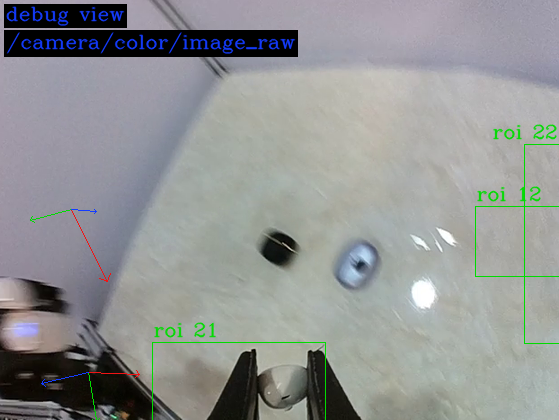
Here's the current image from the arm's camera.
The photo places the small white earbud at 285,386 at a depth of 3.4 in.
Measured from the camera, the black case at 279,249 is 17.2 in away.
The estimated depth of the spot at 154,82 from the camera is 24.9 in.
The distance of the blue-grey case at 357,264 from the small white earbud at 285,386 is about 11.8 in.
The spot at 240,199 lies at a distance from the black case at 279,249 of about 5.5 in.
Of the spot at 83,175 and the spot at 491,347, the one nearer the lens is the spot at 491,347.
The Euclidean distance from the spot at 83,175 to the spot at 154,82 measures 10.5 in.
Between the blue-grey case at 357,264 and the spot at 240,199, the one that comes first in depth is the blue-grey case at 357,264.
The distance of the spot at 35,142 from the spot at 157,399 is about 20.7 in.
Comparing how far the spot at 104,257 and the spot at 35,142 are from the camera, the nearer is the spot at 35,142.
